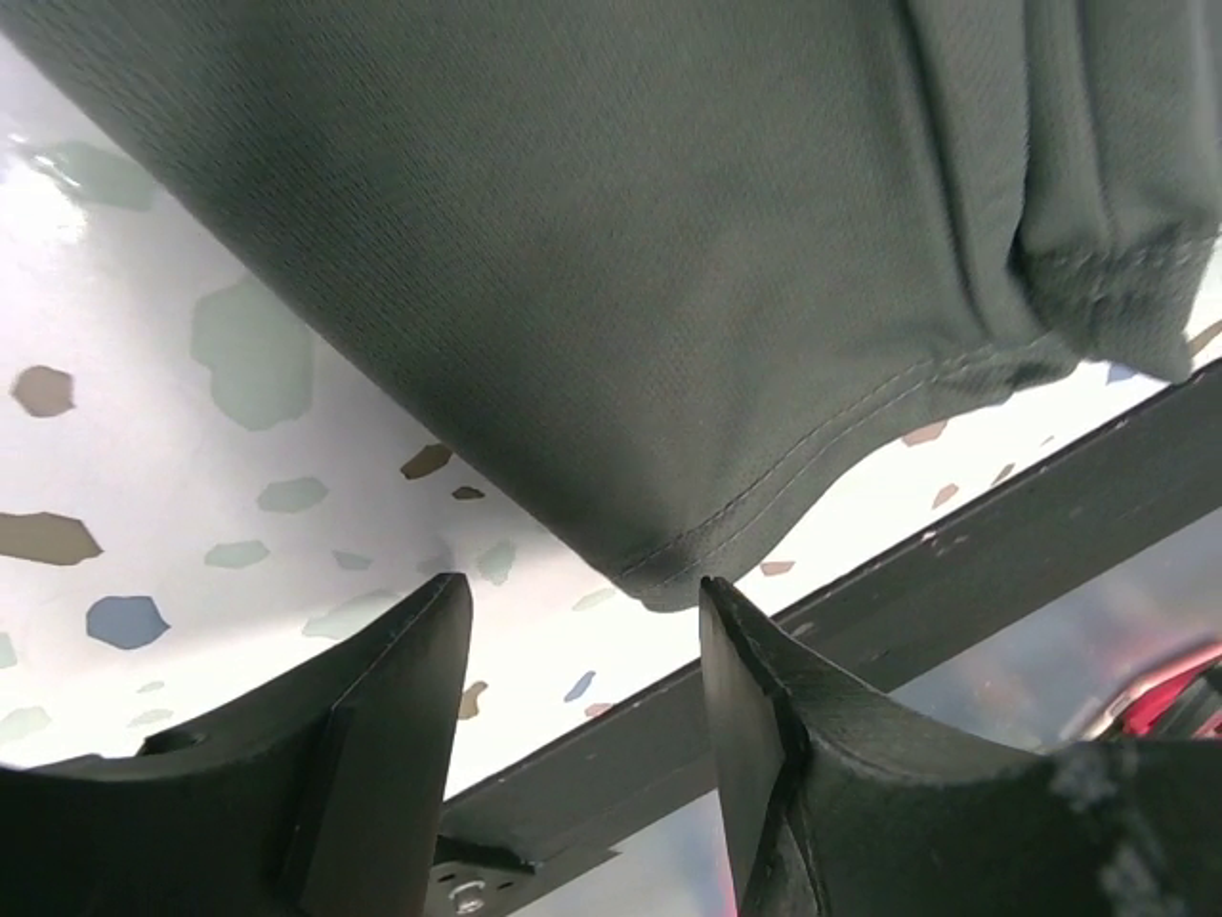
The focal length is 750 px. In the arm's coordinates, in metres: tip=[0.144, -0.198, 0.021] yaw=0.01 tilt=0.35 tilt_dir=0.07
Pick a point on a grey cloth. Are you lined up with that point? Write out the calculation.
Grey cloth: at (673, 253)
Spot straight below the gripper: (571, 560)
Gap right in the image ≈ 0.019 m
Gap up in the image ≈ 0.067 m
Image right, in the arm's axes = (cos(yaw), sin(yaw)) = (cos(0.01), sin(0.01)) = (1.000, 0.010)
Image up, in the arm's axes = (-sin(yaw), cos(yaw)) = (-0.010, 1.000)
Move = gap right × image right + gap up × image up = 0.019 × (1.000, 0.010) + 0.067 × (-0.010, 1.000) = (0.018, 0.067) m
Target = tip + move = (0.144, -0.198) + (0.018, 0.067) = (0.162, -0.131) m
Distance to move = √(0.018² + 0.067²) = 0.069 m
Lined up (within 0.02 m)? 0.069 ≥ 0.02, so no
